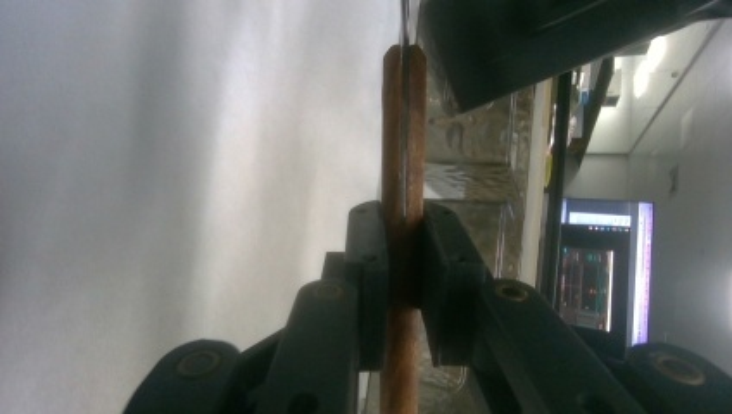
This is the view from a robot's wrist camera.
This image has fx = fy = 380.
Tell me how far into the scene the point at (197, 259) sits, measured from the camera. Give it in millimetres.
~119 millimetres

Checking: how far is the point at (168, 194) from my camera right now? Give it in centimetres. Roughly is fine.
~11 centimetres

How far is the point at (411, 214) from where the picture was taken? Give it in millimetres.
~80 millimetres

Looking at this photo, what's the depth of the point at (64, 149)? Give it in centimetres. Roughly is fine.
~8 centimetres

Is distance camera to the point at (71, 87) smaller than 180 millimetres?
Yes

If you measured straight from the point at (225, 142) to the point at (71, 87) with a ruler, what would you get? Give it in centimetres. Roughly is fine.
~5 centimetres

